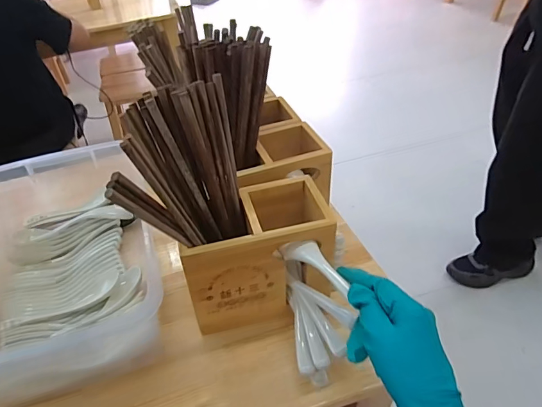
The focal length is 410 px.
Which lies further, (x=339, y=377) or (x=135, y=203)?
(x=339, y=377)

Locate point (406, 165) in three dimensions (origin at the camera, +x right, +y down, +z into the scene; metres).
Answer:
(0.691, -0.198, 2.173)

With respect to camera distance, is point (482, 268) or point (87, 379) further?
point (482, 268)

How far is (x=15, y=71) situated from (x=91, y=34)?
0.322 m

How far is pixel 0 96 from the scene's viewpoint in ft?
3.981

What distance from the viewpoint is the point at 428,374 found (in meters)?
0.327

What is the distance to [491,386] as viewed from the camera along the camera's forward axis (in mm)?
1410

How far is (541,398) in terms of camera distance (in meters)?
1.345

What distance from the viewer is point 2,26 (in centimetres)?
117.2

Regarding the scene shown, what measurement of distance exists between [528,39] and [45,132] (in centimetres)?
144.0

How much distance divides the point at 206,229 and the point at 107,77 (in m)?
1.556

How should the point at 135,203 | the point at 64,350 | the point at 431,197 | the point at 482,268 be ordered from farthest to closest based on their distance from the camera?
1. the point at 431,197
2. the point at 482,268
3. the point at 64,350
4. the point at 135,203

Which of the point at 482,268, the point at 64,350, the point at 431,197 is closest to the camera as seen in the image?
the point at 64,350

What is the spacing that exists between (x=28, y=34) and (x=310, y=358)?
52.62 inches

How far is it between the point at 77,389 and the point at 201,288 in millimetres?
182

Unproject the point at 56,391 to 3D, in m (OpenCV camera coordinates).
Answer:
(-0.236, 0.206, 0.425)

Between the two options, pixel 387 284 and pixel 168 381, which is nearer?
pixel 387 284

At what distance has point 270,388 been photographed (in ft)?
1.476

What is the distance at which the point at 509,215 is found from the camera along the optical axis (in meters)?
1.298

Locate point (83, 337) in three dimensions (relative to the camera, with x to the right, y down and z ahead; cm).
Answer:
(-20.9, 14.9, 43.2)

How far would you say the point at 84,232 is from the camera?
0.605 m

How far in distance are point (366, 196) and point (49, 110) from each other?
4.958 ft

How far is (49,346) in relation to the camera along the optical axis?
40.9cm
